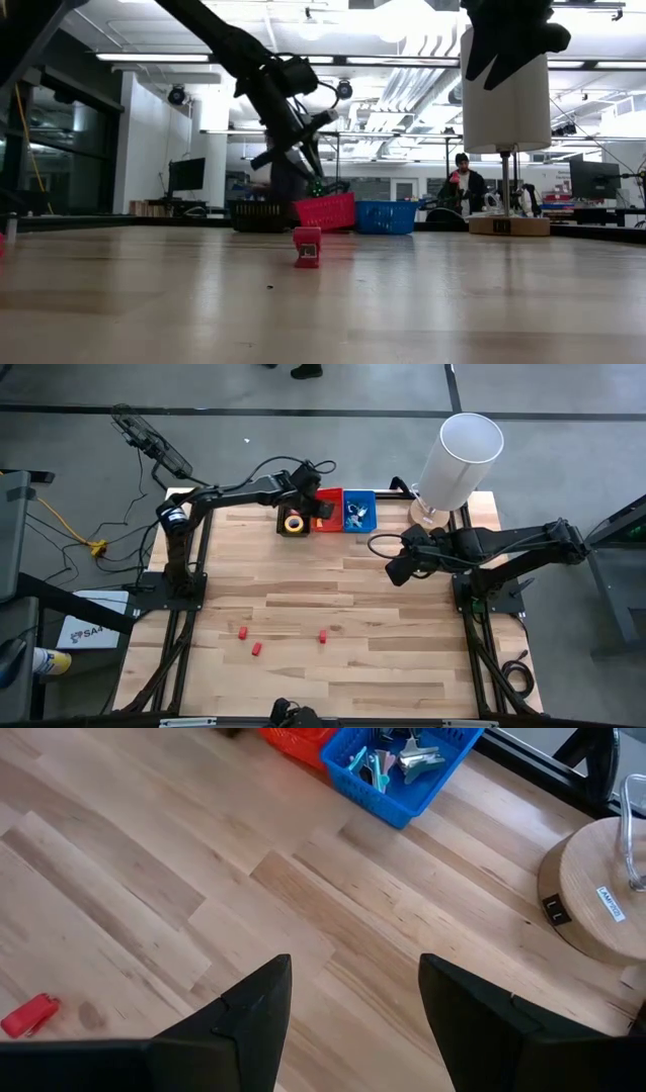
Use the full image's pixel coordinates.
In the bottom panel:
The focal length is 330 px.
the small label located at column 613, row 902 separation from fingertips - 12.1 inches
